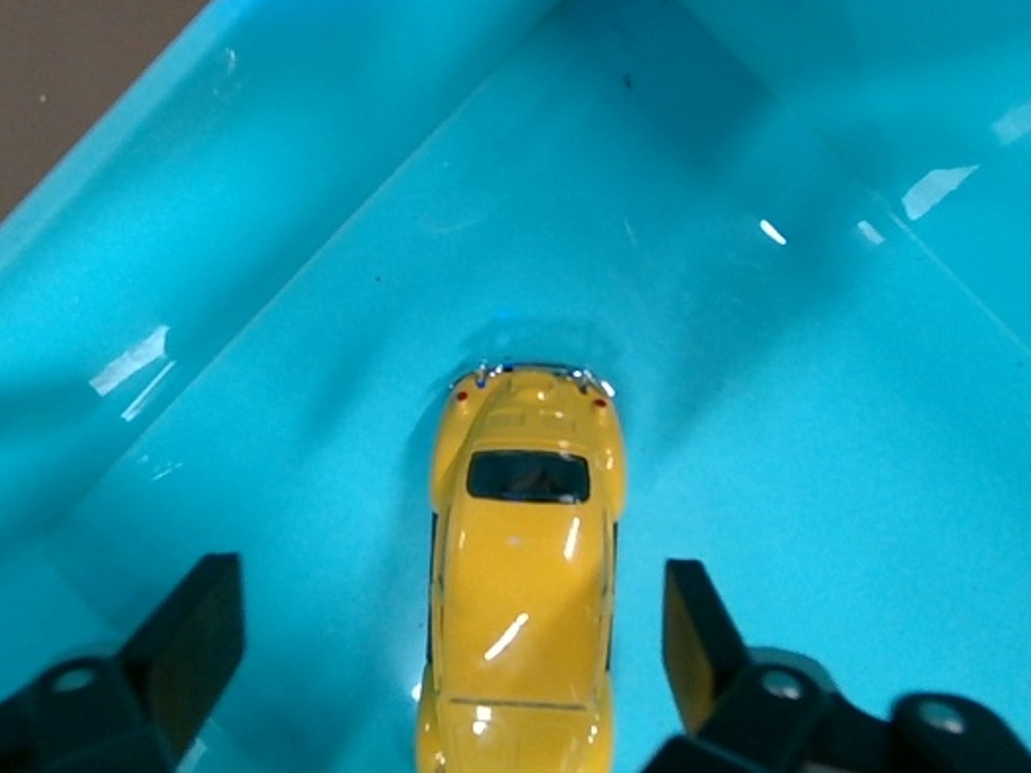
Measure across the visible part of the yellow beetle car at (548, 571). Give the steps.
Real size: about 4.1 cm
Edges: (432, 566), (613, 575)
Size in pixels = sqrt((613 - 432)^2 + (575 - 566)^2) = 181 px
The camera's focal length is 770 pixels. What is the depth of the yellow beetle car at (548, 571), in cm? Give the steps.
Distance from the camera = focal length * real size / size in pixels = 770 * 4.1 / 181 = 17.4 cm
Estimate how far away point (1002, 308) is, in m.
0.191
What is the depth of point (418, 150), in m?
0.197
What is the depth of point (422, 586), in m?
0.202
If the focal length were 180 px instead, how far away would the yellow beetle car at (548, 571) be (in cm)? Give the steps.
Distance from the camera = focal length * real size / size in pixels = 180 * 4.1 / 181 = 4.1 cm
